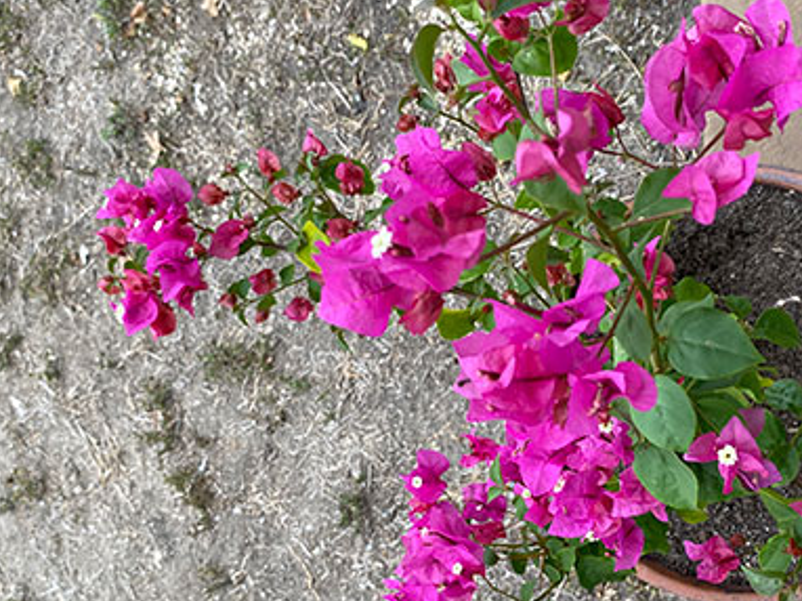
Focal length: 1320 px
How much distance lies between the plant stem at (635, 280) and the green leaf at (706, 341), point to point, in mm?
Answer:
55 mm
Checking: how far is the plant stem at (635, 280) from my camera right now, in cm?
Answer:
76.0 cm
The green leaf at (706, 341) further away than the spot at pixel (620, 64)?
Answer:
no
